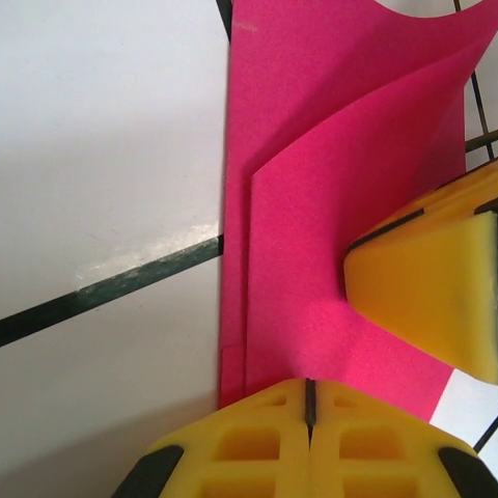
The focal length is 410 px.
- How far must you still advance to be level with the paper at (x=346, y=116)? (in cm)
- Approx. 4.4 cm
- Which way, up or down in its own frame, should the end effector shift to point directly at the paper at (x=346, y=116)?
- Up
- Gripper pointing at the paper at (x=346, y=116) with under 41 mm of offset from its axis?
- No
